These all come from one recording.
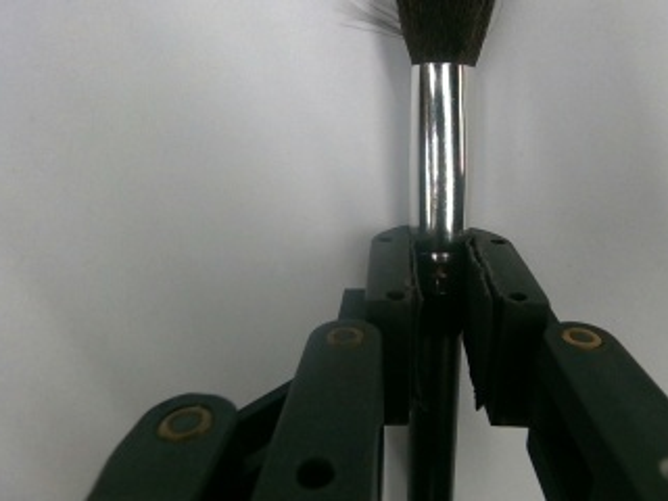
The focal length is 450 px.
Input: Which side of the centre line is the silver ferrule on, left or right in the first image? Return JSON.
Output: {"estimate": "right"}
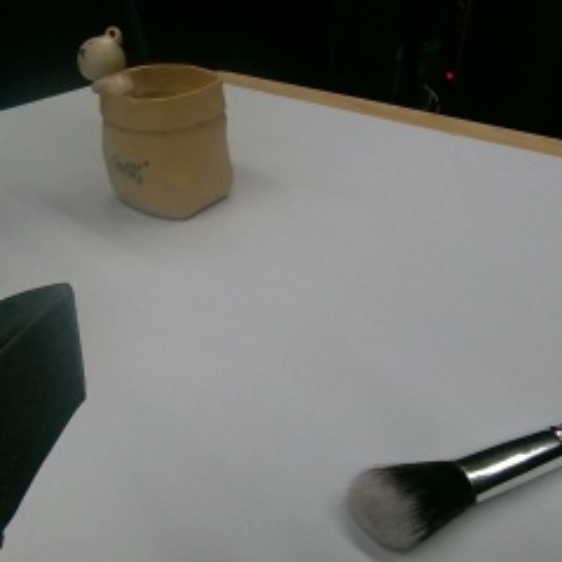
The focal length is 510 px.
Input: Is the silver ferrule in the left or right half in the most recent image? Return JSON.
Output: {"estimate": "right"}
